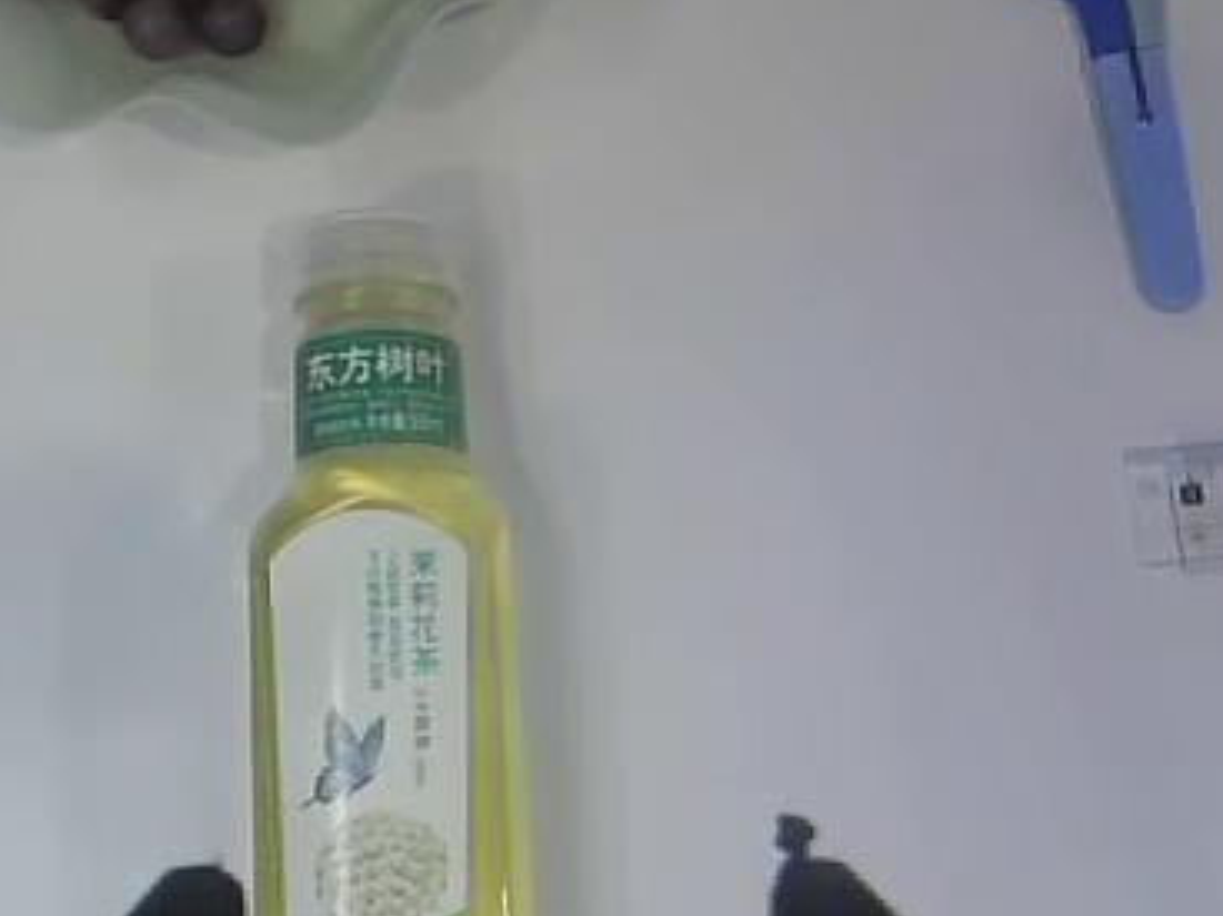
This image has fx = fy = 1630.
Suppose the bottle located at (x=391, y=791) and a cup placed at the exact middle of the image trade positions. Which way does the cup travel, left or right?
Answer:
Left.
Which way should the camera pan to push the white cap located at (x=354, y=248) out of the frame as quickly as possible: right or left?
Answer:
Right.
A horizontal line sweeps down the photo from the top edge. Which of the bottle located at (x=391, y=791) or the white cap located at (x=354, y=248) does it touch first?
Answer:
The white cap.
On a centred gripper, which side is a bumper pad against the white cap located at (x=354, y=248) least needed, left or right?
Answer:
Right.
